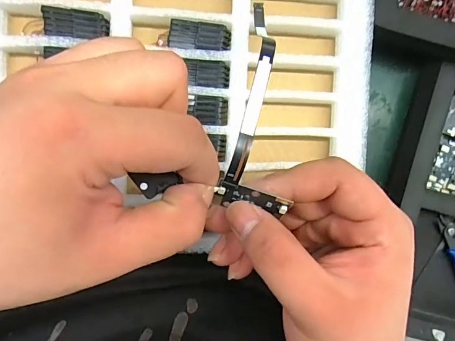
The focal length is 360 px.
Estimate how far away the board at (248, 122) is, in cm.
16.6
